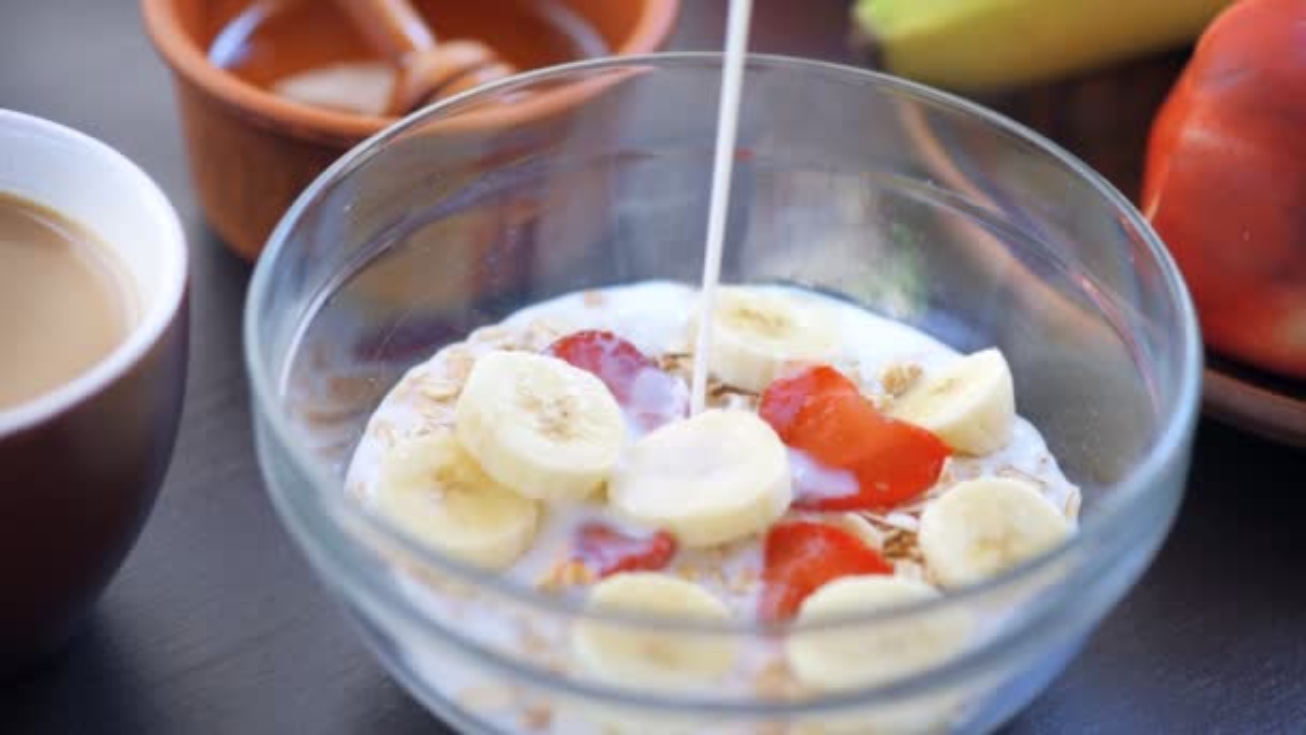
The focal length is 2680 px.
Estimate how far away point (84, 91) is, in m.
0.612
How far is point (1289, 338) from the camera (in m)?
0.525
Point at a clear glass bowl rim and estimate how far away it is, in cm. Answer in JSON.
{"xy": [559, 607], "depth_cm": 38.7}
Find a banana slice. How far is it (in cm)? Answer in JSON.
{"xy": [705, 478], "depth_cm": 45.9}
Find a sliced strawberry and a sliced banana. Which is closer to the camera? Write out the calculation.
Sliced strawberry: at (849, 443), depth ≈ 47.2 cm
Sliced banana: at (873, 639), depth ≈ 39.4 cm
Compare the depths: 39.4 < 47.2
Closer to the camera: sliced banana
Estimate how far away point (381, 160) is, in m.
0.489
